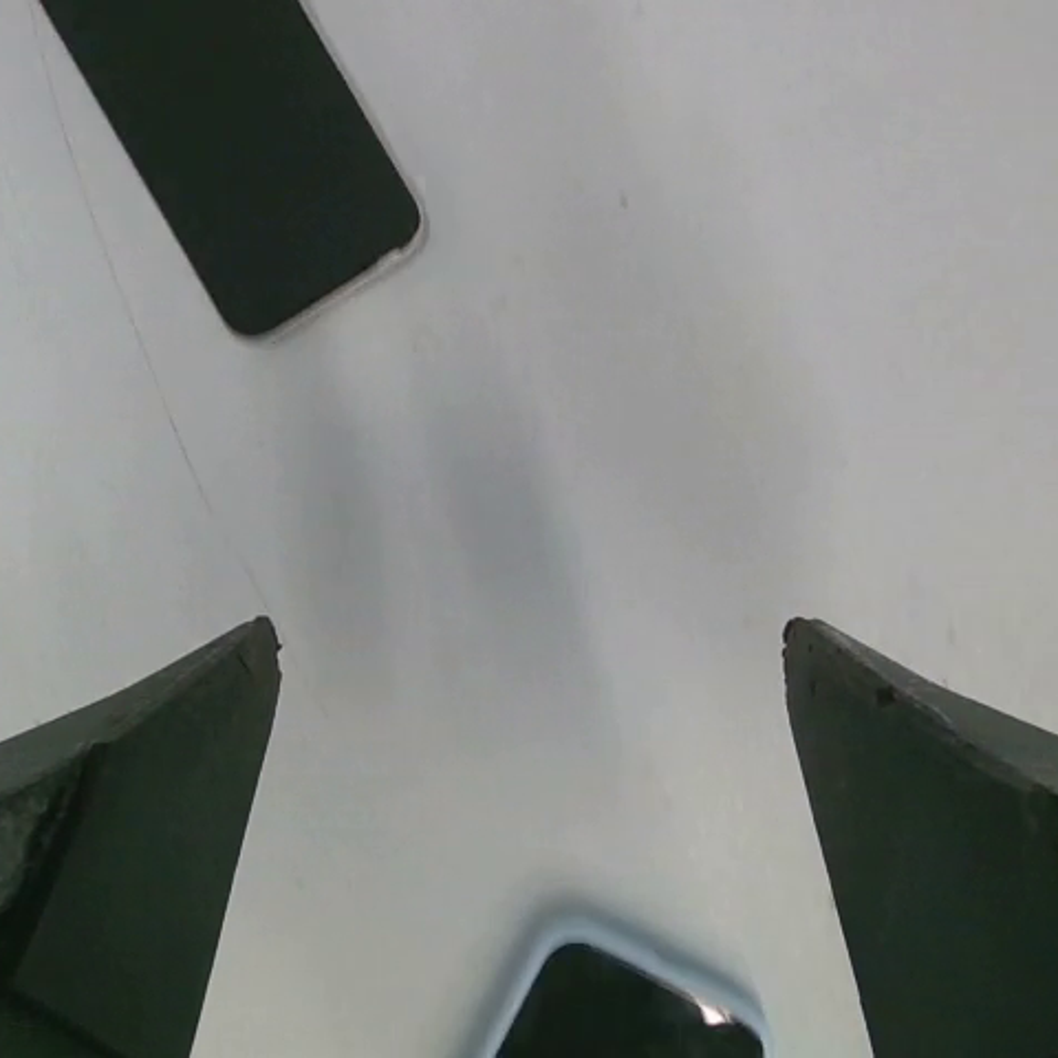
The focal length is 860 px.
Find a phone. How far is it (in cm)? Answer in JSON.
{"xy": [278, 188], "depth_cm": 25.8}
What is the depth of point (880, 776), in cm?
10.6
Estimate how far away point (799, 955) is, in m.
0.252
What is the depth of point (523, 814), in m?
0.258
